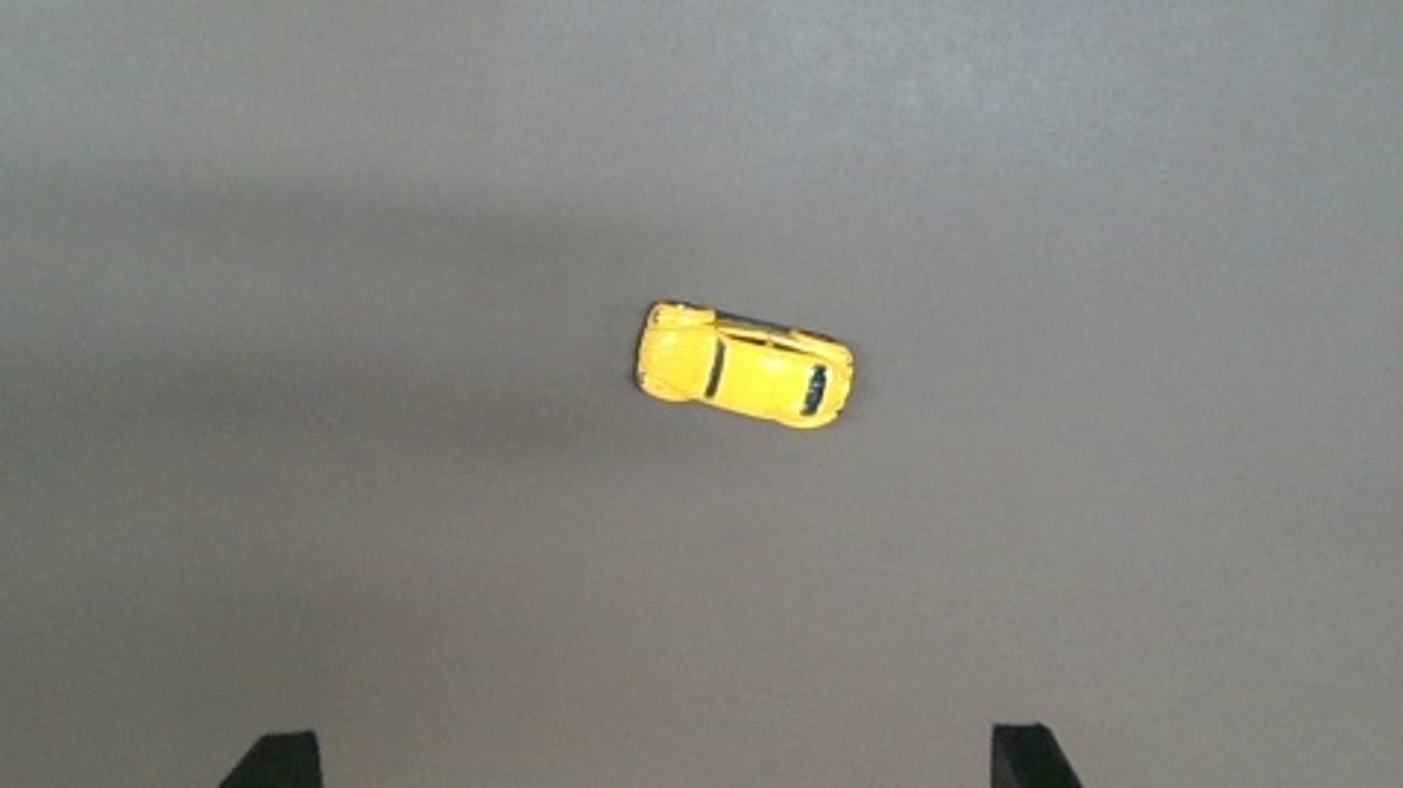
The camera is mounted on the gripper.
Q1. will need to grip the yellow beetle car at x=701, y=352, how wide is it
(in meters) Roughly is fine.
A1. 0.05 meters.

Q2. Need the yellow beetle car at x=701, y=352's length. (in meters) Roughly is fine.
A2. 0.11 meters.

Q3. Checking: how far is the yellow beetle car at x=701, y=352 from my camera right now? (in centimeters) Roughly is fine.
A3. 56 centimeters.

